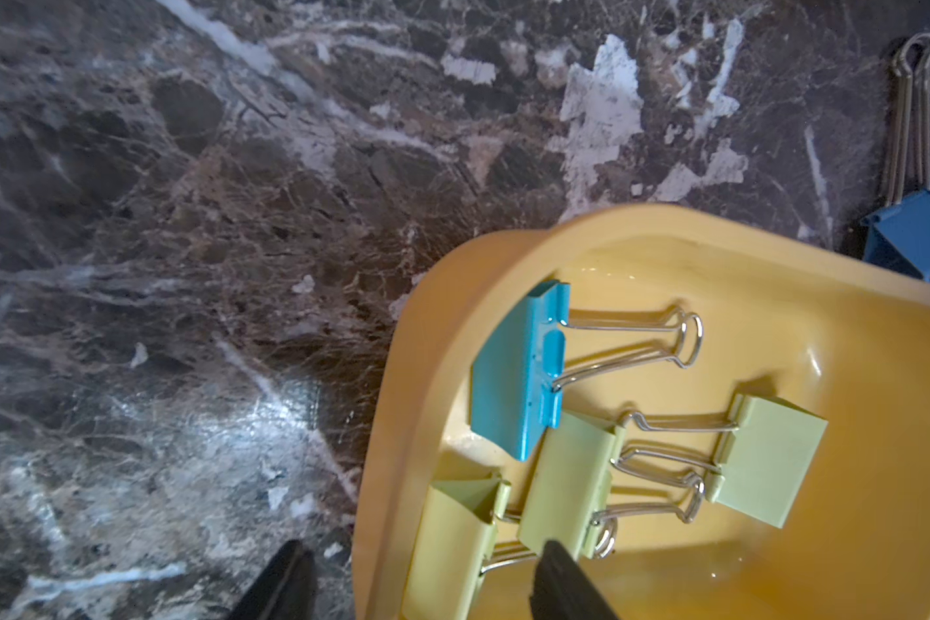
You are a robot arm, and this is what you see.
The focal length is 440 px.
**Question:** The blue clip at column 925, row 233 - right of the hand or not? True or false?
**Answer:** true

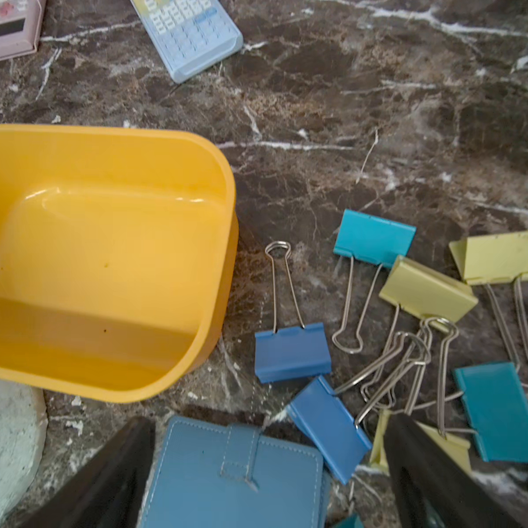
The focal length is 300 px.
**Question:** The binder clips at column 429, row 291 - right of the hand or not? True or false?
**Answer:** true

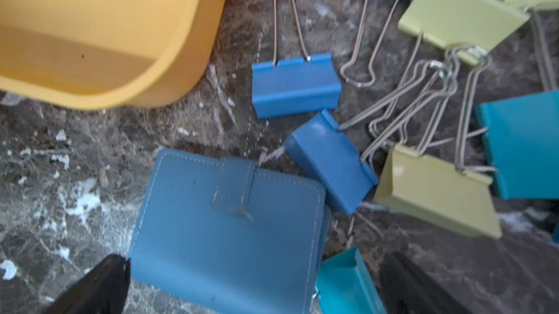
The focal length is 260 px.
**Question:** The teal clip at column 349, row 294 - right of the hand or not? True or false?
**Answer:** true

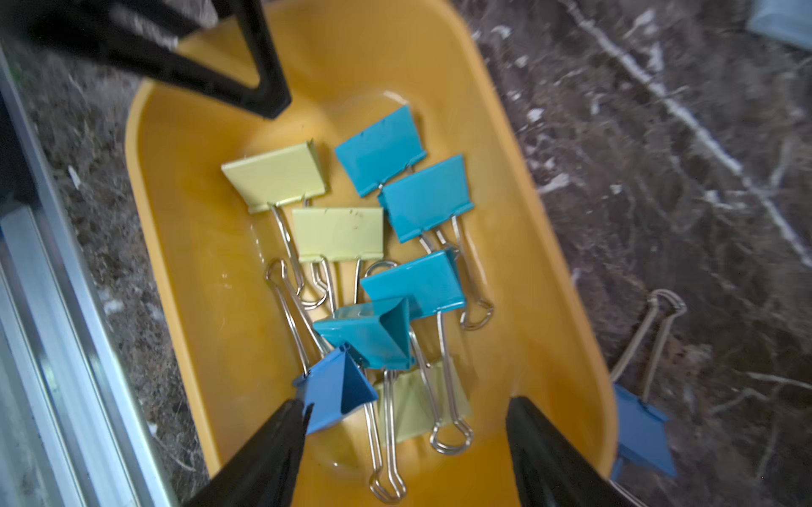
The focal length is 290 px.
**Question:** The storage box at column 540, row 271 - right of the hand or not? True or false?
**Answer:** true

